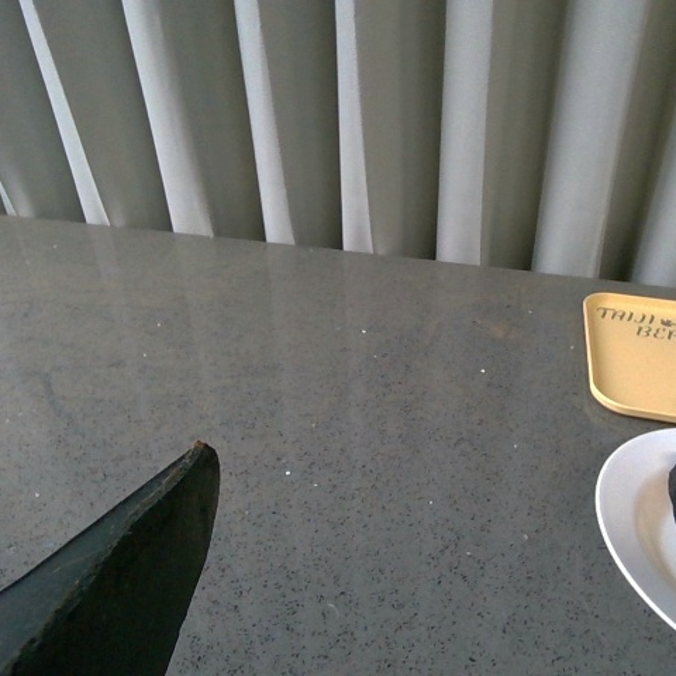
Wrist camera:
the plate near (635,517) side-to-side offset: right by 6.1 inches
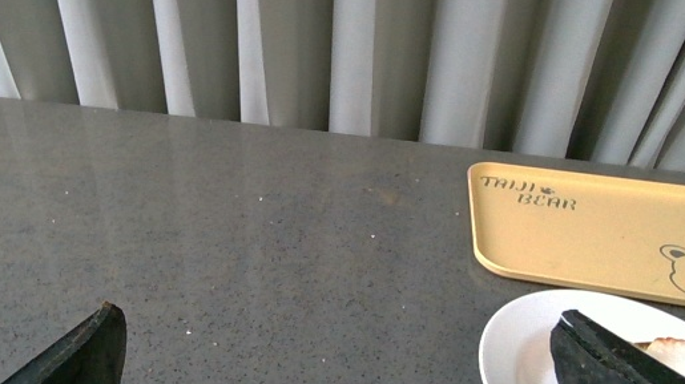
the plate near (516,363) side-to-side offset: right by 6.2 inches
